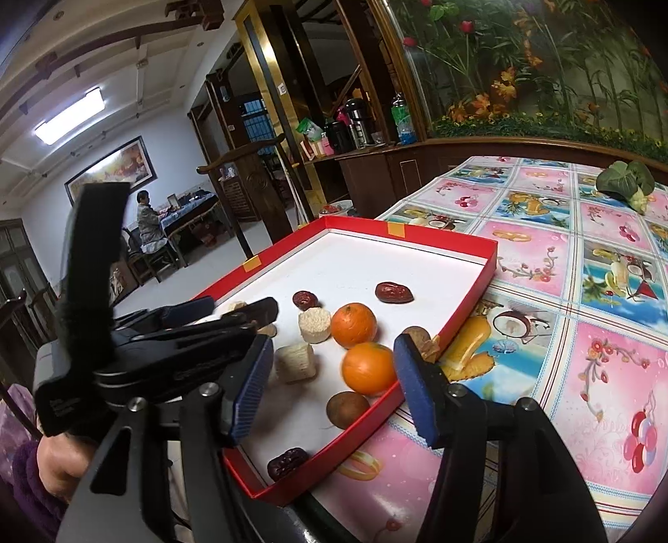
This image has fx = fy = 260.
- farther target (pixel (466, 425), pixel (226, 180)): pixel (226, 180)
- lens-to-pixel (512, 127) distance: 0.92m
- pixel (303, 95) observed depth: 1.81m
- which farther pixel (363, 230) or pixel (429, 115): pixel (429, 115)
